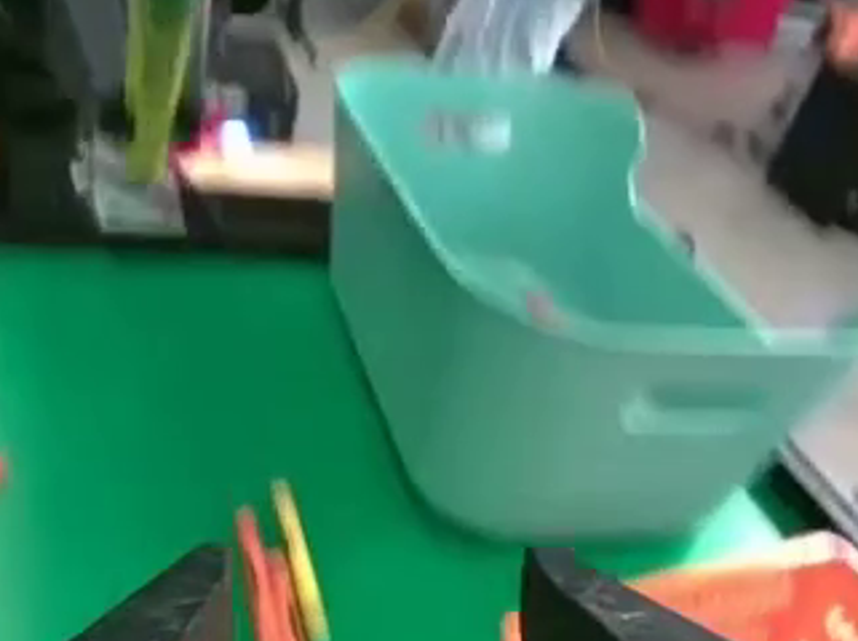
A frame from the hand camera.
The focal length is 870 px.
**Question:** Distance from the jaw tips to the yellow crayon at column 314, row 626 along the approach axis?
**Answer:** about 17.5 cm

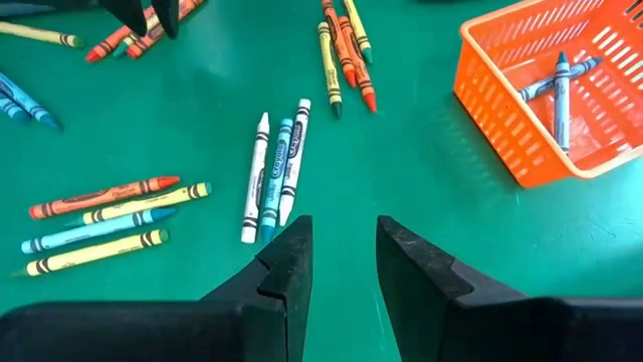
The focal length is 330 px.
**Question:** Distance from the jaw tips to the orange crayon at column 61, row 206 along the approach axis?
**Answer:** about 8.9 cm

